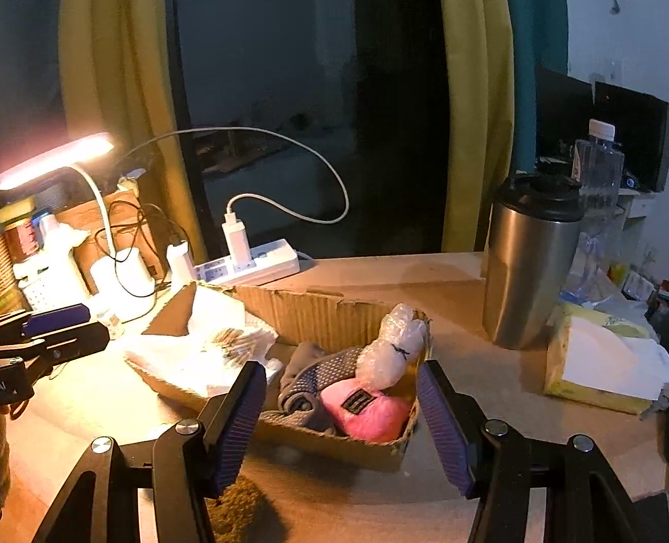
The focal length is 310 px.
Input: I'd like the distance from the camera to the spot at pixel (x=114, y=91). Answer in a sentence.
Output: The estimated depth of the spot at pixel (x=114, y=91) from the camera is 16.6 inches.
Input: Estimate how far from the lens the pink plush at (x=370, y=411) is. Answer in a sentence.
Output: The camera is separated from the pink plush at (x=370, y=411) by 8.3 inches.
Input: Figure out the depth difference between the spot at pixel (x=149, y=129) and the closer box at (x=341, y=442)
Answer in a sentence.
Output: The difference in camera distance, the spot at pixel (x=149, y=129) minus the box at (x=341, y=442), is 10.8 inches.
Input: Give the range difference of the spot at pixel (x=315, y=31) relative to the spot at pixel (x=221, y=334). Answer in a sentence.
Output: The distance from the camera to the spot at pixel (x=315, y=31) minus the distance to the spot at pixel (x=221, y=334) comes out to 13.4 inches.
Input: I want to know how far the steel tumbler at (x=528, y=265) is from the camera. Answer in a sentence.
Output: The range from the camera to the steel tumbler at (x=528, y=265) is 9.1 inches.
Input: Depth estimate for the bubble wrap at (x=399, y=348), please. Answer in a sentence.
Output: The bubble wrap at (x=399, y=348) appears at a camera distance of 8.6 inches.
